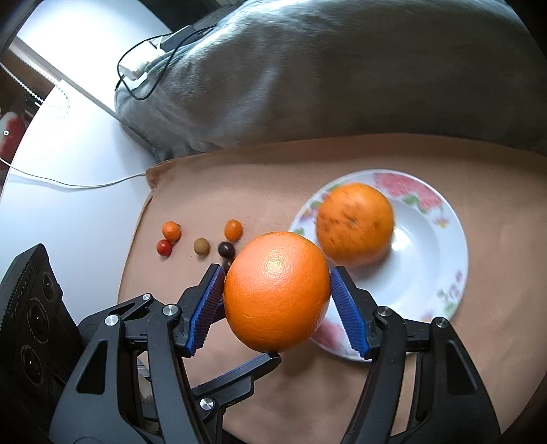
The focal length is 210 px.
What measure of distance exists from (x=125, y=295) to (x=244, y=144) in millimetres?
432

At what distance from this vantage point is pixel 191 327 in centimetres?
7.1

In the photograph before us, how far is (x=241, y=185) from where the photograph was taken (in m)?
0.321

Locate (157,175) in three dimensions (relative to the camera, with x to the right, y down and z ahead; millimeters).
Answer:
(-288, -100, 452)

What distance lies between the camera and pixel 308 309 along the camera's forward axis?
98mm

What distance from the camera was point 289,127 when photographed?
9.49 inches

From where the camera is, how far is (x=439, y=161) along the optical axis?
0.591 feet

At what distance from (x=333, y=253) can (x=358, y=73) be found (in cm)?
16.6

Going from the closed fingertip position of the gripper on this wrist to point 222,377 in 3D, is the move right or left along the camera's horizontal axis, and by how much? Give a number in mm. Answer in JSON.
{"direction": "left", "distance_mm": 28}

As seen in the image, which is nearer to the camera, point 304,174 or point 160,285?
point 304,174

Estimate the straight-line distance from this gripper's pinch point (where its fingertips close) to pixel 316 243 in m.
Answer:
0.095

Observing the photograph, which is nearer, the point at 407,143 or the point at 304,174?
the point at 407,143

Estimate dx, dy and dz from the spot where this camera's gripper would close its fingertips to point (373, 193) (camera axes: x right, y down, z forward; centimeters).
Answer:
(8.1, -5.5, 3.3)

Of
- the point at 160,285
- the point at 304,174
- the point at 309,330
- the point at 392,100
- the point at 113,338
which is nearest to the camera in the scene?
the point at 113,338

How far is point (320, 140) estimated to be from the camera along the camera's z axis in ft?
0.874

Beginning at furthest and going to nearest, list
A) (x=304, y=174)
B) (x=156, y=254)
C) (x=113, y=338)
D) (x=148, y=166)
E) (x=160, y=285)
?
1. (x=148, y=166)
2. (x=156, y=254)
3. (x=160, y=285)
4. (x=304, y=174)
5. (x=113, y=338)

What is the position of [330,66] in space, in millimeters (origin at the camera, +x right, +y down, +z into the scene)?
(50, -135, 150)

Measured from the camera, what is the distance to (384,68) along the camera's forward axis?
5.33 inches

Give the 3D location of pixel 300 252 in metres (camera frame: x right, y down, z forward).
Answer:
(0.014, 0.020, 0.111)

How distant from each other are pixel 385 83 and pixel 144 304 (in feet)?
0.919

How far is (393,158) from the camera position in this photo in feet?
0.693

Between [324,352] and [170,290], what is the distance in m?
0.271

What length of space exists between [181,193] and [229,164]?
12.8cm

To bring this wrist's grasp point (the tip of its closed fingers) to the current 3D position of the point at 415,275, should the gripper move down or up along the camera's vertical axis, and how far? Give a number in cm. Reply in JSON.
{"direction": "down", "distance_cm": 1.9}

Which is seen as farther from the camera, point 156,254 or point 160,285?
point 156,254

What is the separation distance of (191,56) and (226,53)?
54 millimetres

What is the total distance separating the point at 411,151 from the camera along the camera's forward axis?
200 millimetres
